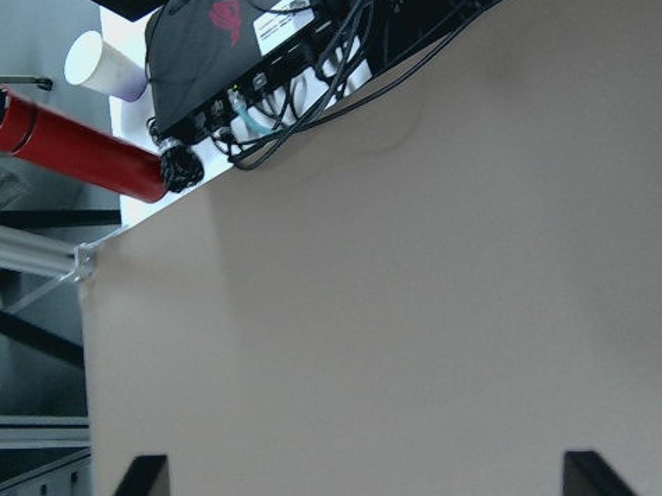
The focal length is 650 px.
Operator: How much farther than the spot at (413,404) is the spot at (209,484) from the camera?
Robot: 0.097m
Operator: How far back from the lens is the spot at (634,438)?
Robot: 0.409m
Operator: Using depth, how far is the spot at (460,489) from the spot at (413,404)?
Robot: 0.069m
Operator: I want the depth gap: how far behind the spot at (389,321) is the spot at (183,155)?
Robot: 0.243m
Operator: Is the distance from the camera to the spot at (351,257) greater than the distance to the spot at (460,489)?
Robot: yes
Operator: Report the point-to-point distance between the spot at (389,321) and the spot at (634,438).
Robot: 0.197m
